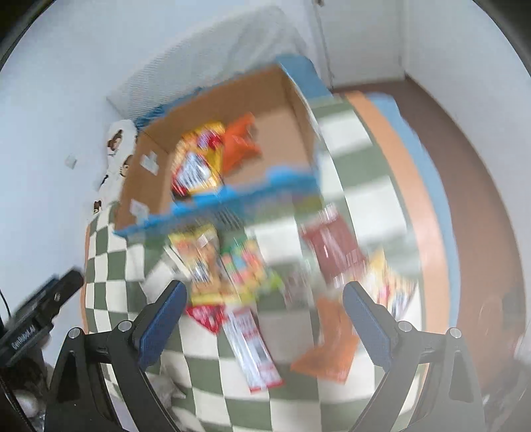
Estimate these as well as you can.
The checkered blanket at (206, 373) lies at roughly 26.9 centimetres from the camera.
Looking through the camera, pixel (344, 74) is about 134.3 centimetres away.
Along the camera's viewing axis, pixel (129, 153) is 108.5 centimetres out.
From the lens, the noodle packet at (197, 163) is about 34.5 centimetres away.
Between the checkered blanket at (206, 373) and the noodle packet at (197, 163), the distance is 36.6 centimetres.
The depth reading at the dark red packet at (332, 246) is 25.6 centimetres.
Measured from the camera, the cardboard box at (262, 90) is 32.4 centimetres away.
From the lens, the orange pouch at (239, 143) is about 32.3 centimetres away.
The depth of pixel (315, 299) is 24.7 centimetres.
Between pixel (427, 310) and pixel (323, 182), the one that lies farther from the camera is pixel (323, 182).
